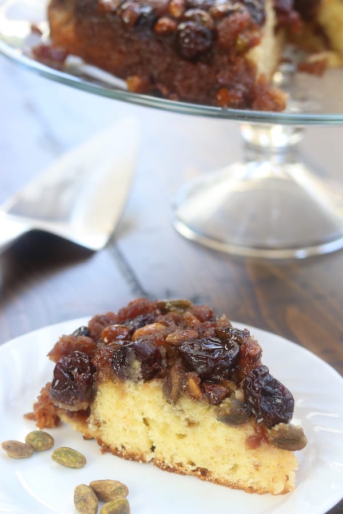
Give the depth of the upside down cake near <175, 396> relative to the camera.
Along the camera's viewing axis, the upside down cake near <175, 396> is 41.3cm out.
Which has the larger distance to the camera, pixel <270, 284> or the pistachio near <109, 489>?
Between pixel <270, 284> and the pistachio near <109, 489>, the more distant from the lens is pixel <270, 284>.
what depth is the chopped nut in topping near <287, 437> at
From the viewpoint of this photo, the chopped nut in topping near <287, 437> is 40.2cm away.
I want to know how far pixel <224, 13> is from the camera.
The depth of pixel <224, 13> is 52.4cm.
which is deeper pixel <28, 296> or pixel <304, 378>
Of pixel <28, 296> and pixel <304, 378>, the one farther from the camera is pixel <28, 296>.
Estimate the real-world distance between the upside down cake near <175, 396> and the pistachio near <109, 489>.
The upside down cake near <175, 396> and the pistachio near <109, 489> sit about 4.2cm from each other.
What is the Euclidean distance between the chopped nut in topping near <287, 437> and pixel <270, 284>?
Taking depth into account, the chopped nut in topping near <287, 437> and pixel <270, 284> are 16.6cm apart.
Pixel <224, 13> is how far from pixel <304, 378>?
As the crow flies, pixel <304, 378> to pixel <224, 13> is 18.4cm.
